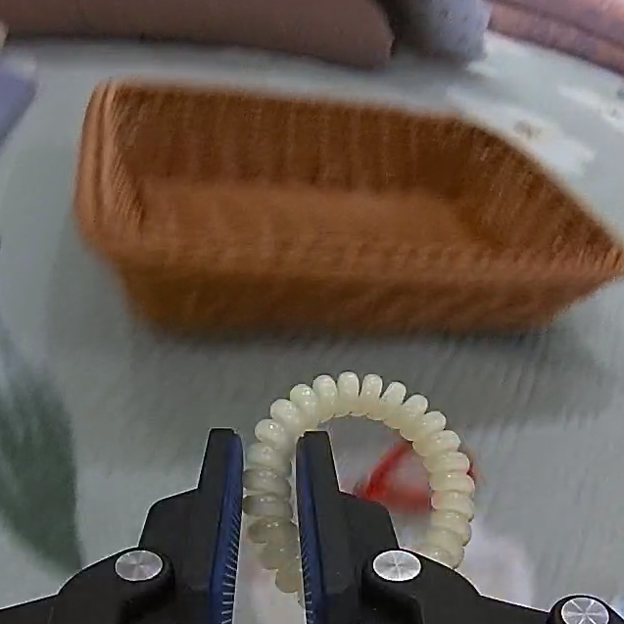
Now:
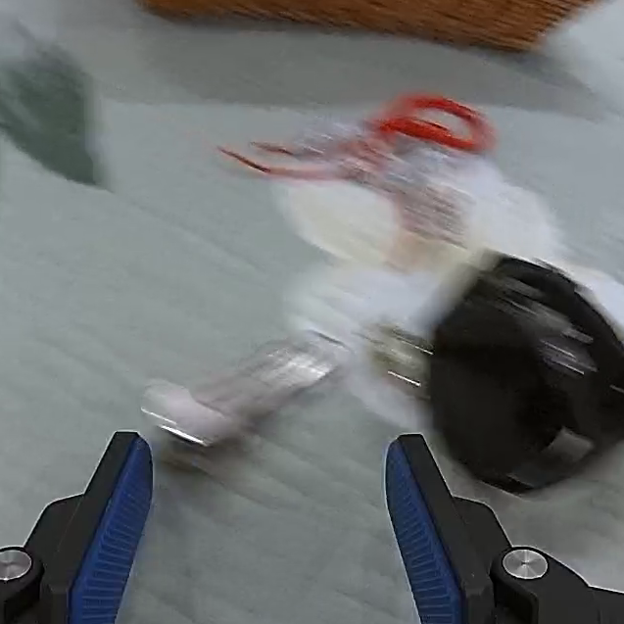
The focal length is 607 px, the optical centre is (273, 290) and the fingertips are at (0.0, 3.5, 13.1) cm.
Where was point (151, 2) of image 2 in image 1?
[144, 309]
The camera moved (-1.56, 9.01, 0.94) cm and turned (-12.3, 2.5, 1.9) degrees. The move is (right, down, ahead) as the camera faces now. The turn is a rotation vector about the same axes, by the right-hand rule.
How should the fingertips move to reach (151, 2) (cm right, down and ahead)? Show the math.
In image 1: (144, 309)
Lens distortion: too large to triangulate
Depth ≈ 25.7 cm
Right of the camera ≈ -5.7 cm
Down from the camera ≈ -13.5 cm
Offset = (right, down, depth) - fingertips = (-5.7, -13.5, 25.7) - (0.0, 3.5, 13.1) = (-5.7, -17.0, 12.6) cm
Is that point where the fingertips would close? no
